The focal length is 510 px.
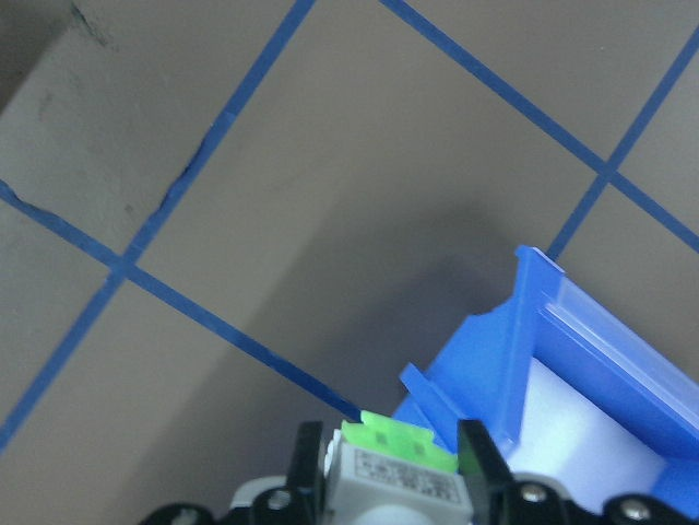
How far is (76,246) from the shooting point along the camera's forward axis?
0.314m

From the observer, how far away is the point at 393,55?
332 millimetres

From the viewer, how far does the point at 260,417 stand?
1.108ft

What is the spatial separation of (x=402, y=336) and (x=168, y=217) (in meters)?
0.173

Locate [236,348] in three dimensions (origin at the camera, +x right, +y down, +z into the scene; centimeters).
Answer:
(-7.7, 5.7, 33.2)

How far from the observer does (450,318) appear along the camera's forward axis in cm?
35.0

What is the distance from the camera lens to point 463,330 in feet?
1.126

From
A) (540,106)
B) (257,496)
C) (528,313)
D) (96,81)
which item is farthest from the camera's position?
(540,106)

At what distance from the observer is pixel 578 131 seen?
35.4 cm

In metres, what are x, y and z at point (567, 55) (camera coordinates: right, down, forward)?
(0.148, -0.143, 0.348)

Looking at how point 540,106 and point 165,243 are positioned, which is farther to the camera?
point 540,106

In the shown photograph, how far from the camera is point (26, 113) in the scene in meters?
0.305

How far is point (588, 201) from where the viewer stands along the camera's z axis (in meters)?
0.358

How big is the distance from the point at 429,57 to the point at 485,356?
0.197 metres

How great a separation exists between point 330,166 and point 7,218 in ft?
0.661

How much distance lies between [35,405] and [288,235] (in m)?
0.192

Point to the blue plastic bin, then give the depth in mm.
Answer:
(569,360), 320 mm

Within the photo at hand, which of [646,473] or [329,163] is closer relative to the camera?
[329,163]
